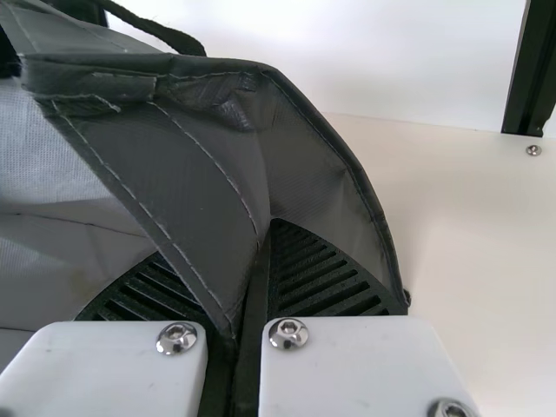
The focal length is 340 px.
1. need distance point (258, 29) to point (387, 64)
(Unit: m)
0.165m
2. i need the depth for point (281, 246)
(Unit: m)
0.106m
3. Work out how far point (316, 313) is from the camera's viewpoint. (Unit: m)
0.080m
